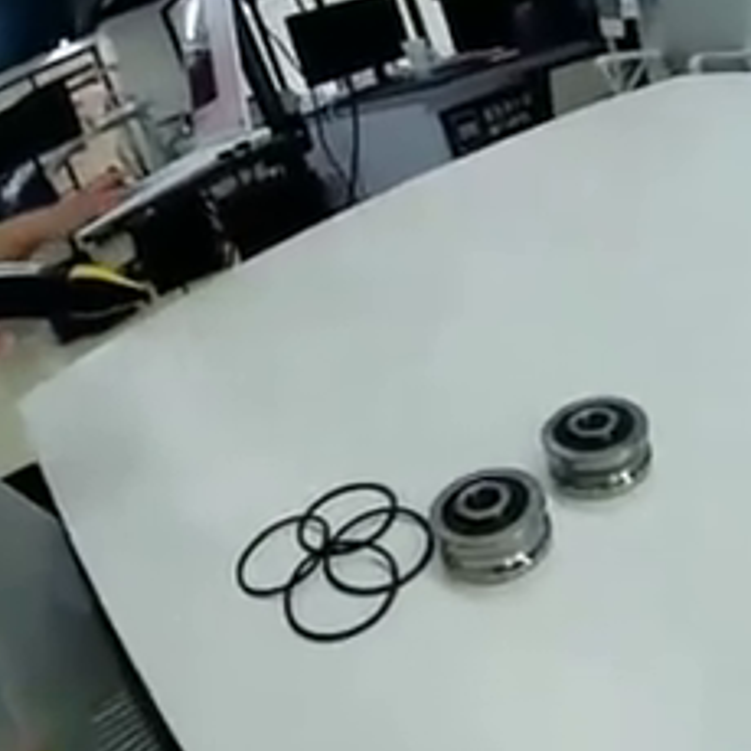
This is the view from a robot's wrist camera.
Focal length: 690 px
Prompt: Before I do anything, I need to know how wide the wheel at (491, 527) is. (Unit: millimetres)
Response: 37 millimetres.

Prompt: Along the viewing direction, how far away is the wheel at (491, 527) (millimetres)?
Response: 222 millimetres.

